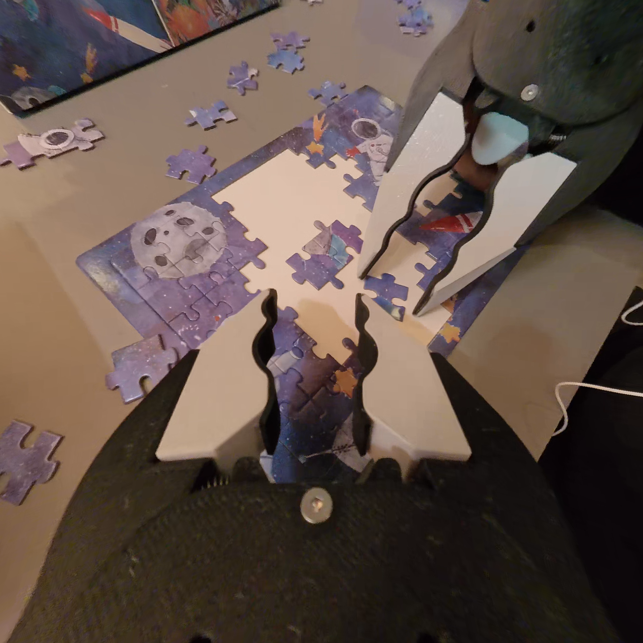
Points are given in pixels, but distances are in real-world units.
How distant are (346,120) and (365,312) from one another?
0.729 feet

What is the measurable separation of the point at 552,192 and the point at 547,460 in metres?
0.154

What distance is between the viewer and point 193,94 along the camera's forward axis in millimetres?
242

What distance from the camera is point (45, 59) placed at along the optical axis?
206mm

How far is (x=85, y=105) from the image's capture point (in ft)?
0.732

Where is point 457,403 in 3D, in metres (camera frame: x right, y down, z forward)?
(0.038, 0.023, 0.075)

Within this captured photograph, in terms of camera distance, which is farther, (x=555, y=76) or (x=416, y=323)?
(x=416, y=323)

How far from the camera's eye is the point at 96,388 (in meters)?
0.148

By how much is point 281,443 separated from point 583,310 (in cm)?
23.4

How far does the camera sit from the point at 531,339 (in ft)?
0.611

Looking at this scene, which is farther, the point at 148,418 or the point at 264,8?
the point at 264,8

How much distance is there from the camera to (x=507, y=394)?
6.71 inches

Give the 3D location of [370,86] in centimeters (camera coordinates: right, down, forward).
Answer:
(5.0, -23.7, 27.2)

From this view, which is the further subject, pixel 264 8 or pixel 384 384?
pixel 264 8

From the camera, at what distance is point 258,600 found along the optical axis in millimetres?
40

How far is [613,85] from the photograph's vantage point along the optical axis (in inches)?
4.27

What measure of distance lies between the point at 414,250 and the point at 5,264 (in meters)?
0.269

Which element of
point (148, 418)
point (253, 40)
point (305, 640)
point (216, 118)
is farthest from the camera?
point (253, 40)

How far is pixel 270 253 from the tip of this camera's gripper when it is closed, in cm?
6.3

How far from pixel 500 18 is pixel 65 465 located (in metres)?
0.283

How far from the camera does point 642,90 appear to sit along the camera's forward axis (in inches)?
4.21

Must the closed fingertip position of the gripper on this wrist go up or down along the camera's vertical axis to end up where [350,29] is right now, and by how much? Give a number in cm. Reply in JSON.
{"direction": "up", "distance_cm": 31.9}

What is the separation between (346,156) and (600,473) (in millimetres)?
275

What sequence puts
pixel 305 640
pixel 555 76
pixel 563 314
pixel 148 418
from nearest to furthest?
pixel 305 640 < pixel 148 418 < pixel 555 76 < pixel 563 314

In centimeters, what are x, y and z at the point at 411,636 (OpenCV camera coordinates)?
(1.2, 4.3, 3.7)

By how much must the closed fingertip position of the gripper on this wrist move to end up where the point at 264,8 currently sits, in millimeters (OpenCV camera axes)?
(-63, -331, 145)

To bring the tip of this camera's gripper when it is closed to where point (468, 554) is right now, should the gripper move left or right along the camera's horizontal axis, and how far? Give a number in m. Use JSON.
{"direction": "right", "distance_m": 0.024}
